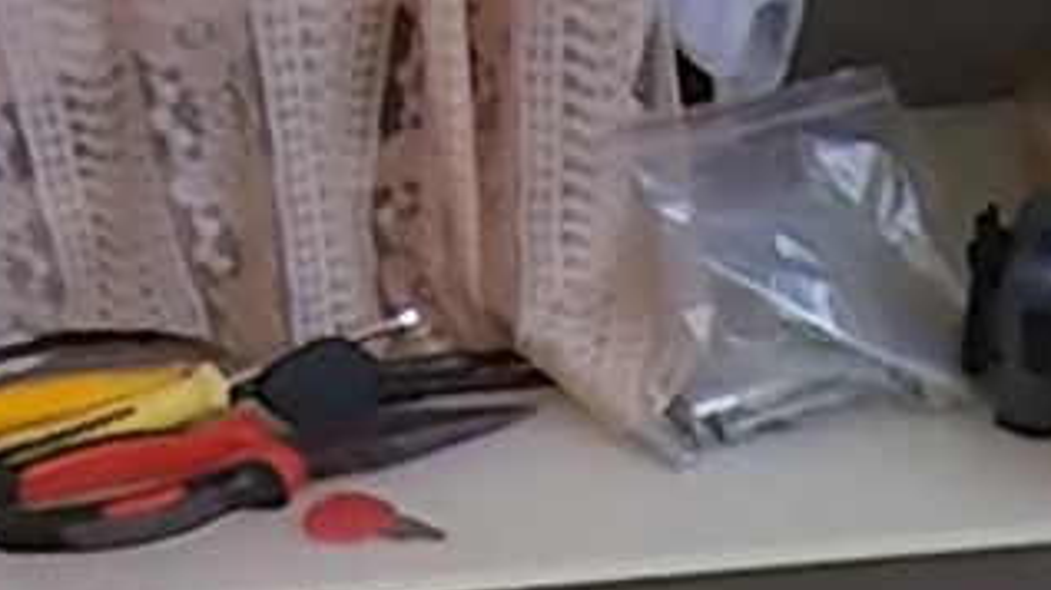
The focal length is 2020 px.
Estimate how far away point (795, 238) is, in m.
0.561
